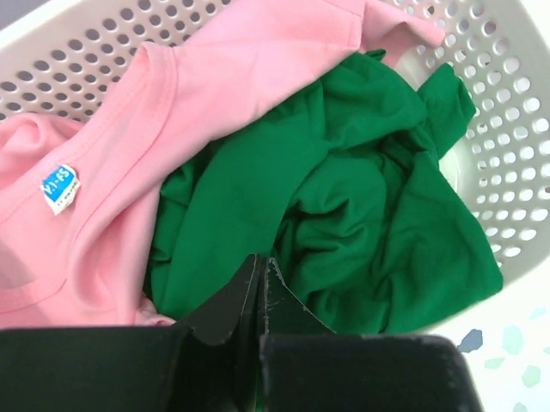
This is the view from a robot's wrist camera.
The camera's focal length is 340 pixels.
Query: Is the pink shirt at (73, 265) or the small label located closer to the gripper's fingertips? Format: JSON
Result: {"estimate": "pink shirt"}
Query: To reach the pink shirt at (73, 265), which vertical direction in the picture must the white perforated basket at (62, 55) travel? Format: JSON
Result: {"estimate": "down"}
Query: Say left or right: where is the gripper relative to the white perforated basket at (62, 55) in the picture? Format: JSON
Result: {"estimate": "right"}
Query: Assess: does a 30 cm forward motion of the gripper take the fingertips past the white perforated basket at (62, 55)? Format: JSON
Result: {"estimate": true}
